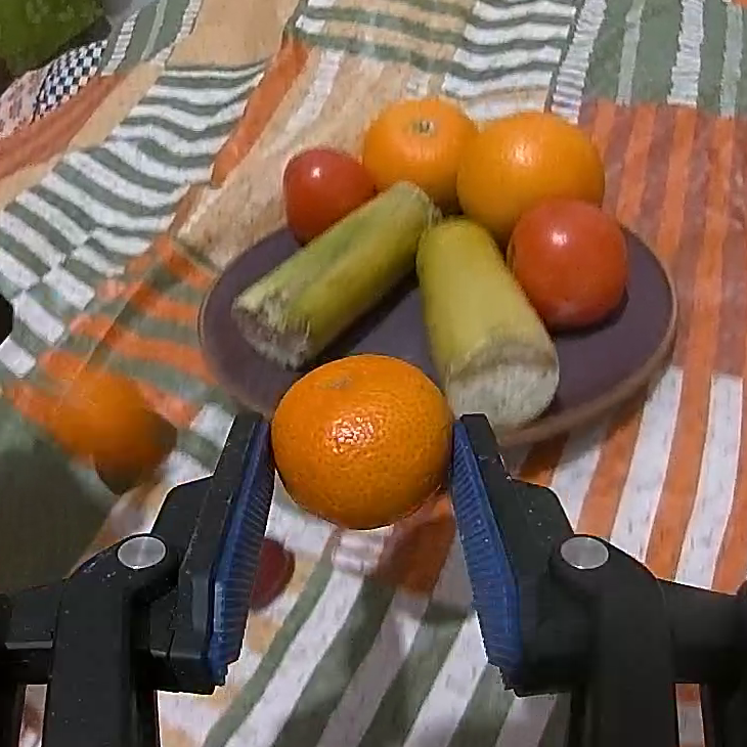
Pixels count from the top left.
If the image were mirrored left-to-right, which side would the tomato at (569, 256) be on relative to the small orange at (359, 432), right or left?
Answer: left
If the tomato at (569, 256) started tipping sideways toward the small orange at (359, 432), which side of the tomato at (569, 256), right or left as the camera sees it, would need a brace?
Answer: left
If they were matching objects, which would take up fewer pixels in this wrist-camera shot, the small orange at (359, 432) or the tomato at (569, 256)?
Answer: the tomato
